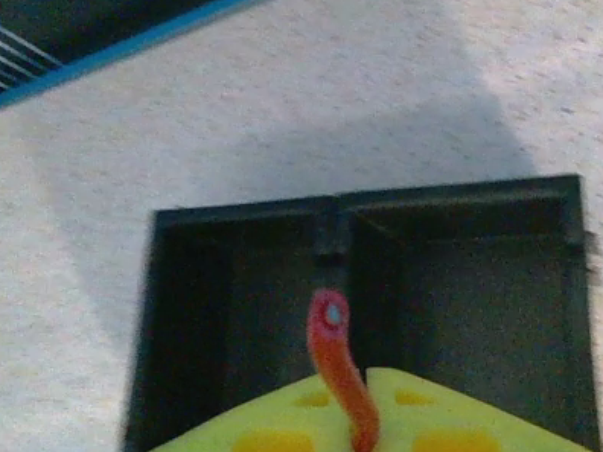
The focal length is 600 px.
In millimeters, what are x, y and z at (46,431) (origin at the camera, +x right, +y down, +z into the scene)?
(-188, 152, 473)

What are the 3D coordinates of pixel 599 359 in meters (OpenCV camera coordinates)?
(0.154, 0.070, 0.301)

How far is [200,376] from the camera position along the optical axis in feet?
1.25

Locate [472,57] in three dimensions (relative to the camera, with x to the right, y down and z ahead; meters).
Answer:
(0.111, -0.110, 0.372)

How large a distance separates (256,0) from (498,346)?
0.33 meters

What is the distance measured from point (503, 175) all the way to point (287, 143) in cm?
15.6

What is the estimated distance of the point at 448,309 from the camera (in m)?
0.34

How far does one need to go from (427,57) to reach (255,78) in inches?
5.41

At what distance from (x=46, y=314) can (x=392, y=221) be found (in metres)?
0.32

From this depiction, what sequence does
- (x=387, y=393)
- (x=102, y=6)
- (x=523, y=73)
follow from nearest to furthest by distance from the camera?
1. (x=387, y=393)
2. (x=523, y=73)
3. (x=102, y=6)

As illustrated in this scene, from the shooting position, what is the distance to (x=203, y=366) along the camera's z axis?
0.38 metres

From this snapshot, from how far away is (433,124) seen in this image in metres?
0.38

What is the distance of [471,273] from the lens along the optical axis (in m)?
0.34

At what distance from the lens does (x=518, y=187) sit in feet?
0.86

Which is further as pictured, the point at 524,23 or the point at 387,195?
the point at 524,23

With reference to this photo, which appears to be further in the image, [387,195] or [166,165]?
[166,165]

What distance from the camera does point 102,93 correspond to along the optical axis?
0.54 metres

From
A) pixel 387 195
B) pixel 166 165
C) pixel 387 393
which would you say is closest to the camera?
pixel 387 393

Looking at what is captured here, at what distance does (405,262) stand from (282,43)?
0.20 metres

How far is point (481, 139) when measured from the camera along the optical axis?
0.36 m

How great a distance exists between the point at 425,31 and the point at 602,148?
5.65 inches

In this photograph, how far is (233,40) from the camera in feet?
1.56

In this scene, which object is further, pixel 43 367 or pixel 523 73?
pixel 43 367
